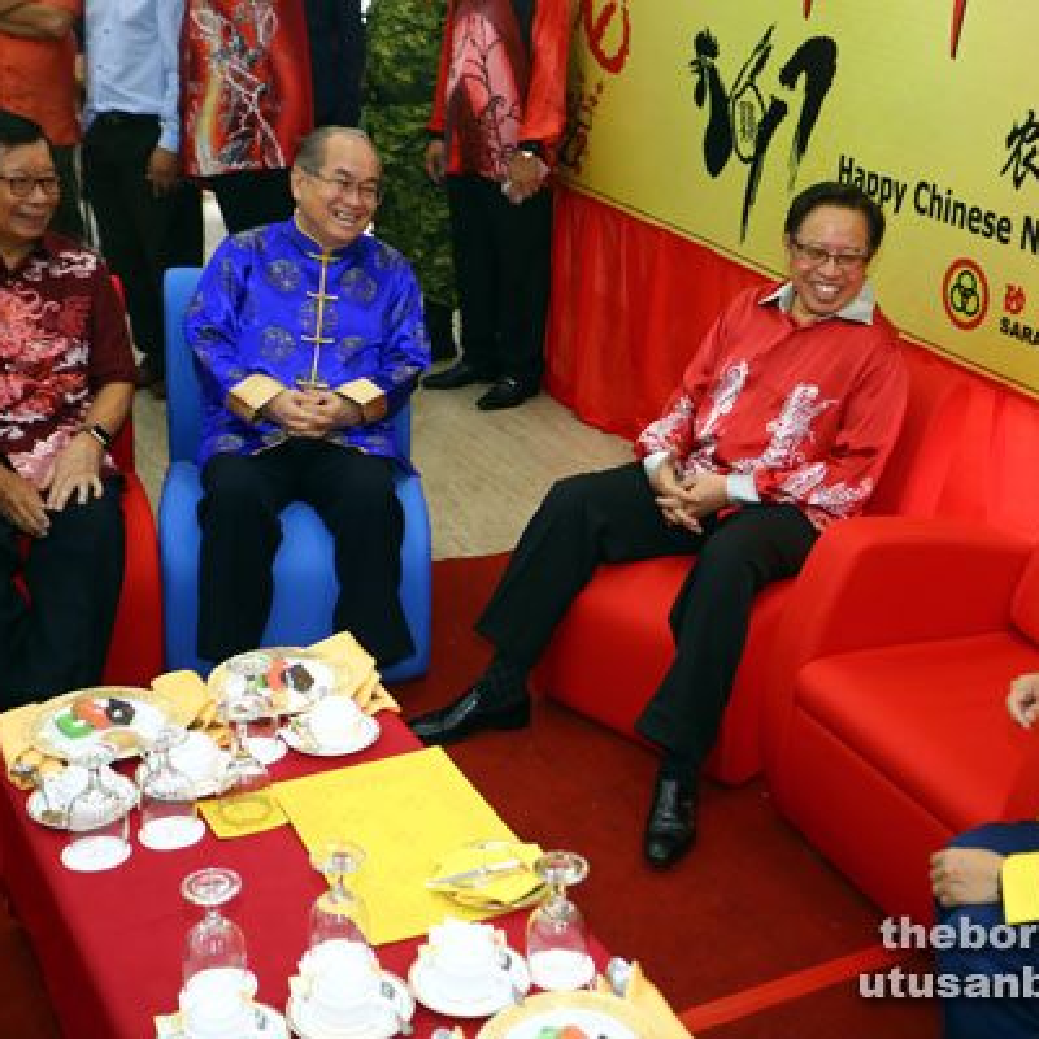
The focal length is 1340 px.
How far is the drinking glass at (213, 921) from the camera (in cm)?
152.2
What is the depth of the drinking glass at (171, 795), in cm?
181.5
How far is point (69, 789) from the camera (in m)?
1.84
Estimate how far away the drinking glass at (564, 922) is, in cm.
159.9
